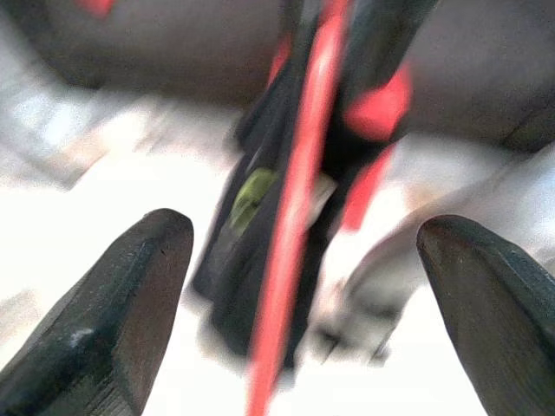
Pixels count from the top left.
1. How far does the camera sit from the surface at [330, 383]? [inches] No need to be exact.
31 inches
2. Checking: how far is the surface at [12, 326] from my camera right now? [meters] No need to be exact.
0.81 meters
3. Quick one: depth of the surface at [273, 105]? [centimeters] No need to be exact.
17 centimeters
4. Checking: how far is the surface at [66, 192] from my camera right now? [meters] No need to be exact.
0.99 meters
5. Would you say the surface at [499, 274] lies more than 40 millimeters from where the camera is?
yes
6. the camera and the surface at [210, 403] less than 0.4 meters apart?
no
